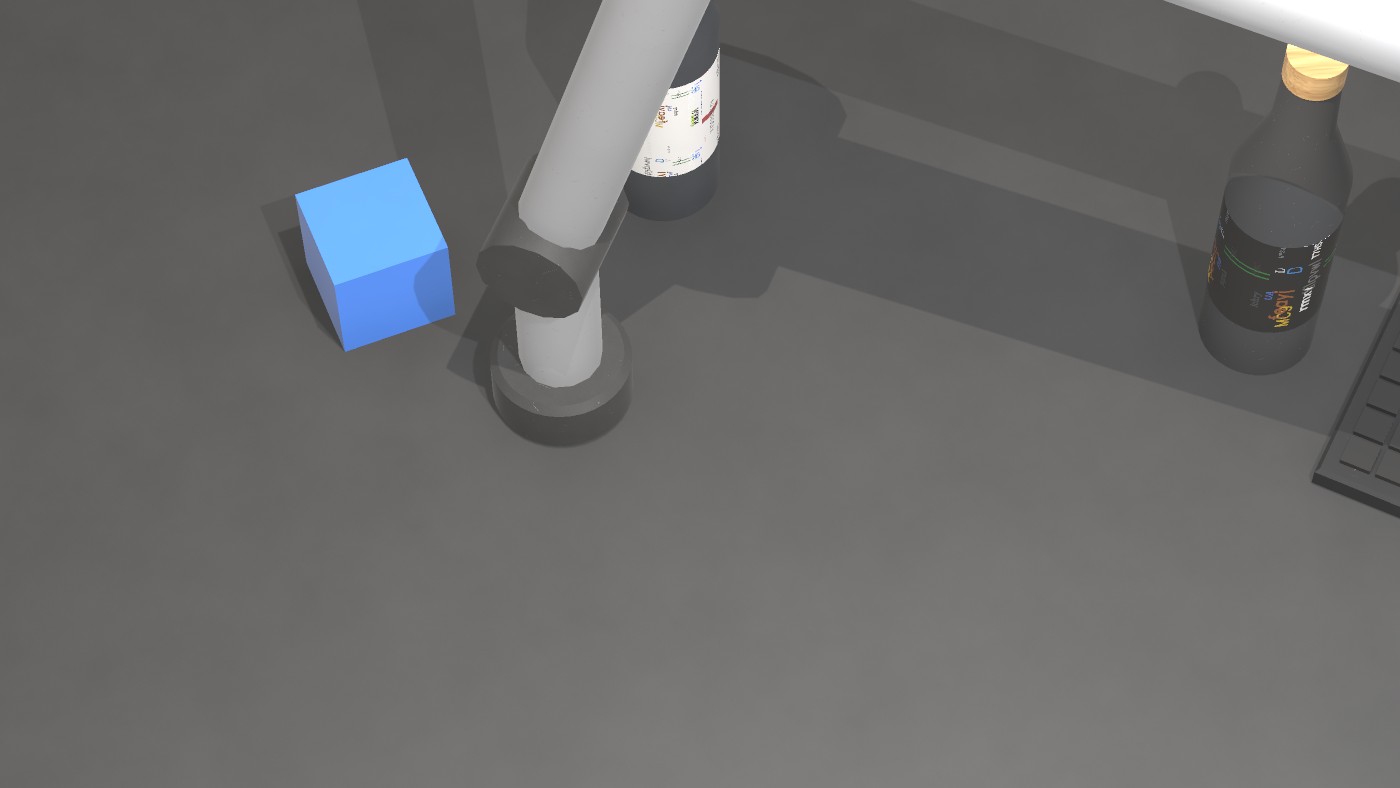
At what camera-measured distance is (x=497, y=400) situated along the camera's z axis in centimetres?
182.1

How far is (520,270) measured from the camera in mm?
1702

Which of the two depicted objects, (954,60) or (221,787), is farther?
(954,60)

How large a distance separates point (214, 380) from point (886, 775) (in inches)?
16.17

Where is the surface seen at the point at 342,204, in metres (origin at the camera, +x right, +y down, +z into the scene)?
(-0.184, -0.097, 1.829)

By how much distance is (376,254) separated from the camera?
1.81 m

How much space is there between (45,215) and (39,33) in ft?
0.41

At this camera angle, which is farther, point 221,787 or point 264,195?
point 264,195

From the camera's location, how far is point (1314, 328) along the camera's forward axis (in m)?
1.84

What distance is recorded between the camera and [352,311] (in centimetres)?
182.6

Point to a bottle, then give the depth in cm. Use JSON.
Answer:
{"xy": [1279, 224], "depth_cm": 173.1}

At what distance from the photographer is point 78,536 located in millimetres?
1794

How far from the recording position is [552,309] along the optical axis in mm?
1720

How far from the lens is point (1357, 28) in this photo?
54.11 inches

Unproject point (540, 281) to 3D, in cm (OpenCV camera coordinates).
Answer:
(-7.6, -5.4, 170.4)

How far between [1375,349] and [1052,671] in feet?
0.82

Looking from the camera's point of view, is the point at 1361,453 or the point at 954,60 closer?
the point at 1361,453

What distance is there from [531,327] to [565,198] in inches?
4.87
